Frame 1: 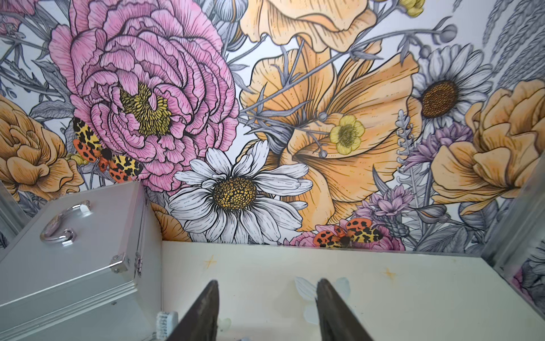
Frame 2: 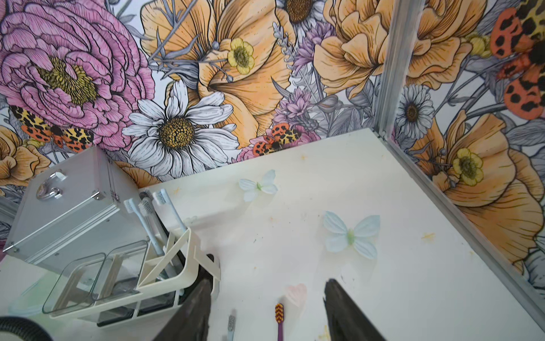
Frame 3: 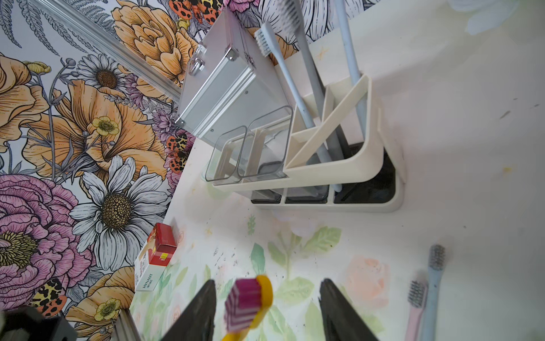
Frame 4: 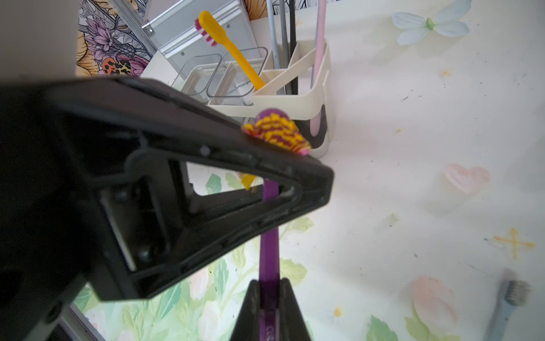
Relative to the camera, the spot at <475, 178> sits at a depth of 0.211 metres.
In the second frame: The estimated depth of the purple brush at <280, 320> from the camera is 0.293 metres.
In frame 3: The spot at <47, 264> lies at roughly 0.510 metres from the camera.
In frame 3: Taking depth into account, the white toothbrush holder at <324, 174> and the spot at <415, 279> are 0.127 metres apart.
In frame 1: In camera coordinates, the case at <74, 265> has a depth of 0.237 metres.
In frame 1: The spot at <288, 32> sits 0.287 metres from the camera.
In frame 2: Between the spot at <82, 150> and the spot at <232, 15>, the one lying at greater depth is the spot at <82, 150>.
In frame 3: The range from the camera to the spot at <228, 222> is 0.402 metres.
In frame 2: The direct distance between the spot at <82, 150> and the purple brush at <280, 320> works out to 0.641 metres.
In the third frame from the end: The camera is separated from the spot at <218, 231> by 0.437 metres.
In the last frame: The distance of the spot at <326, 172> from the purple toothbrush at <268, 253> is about 0.046 metres.
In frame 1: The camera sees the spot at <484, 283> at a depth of 0.360 metres.
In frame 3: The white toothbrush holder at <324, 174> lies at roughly 0.161 metres from the camera.
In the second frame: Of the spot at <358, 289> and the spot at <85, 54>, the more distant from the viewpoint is the spot at <85, 54>.
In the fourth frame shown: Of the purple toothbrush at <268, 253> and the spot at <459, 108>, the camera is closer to the purple toothbrush at <268, 253>.
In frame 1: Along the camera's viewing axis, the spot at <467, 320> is 0.309 metres out.
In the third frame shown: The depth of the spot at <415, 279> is 0.175 metres.
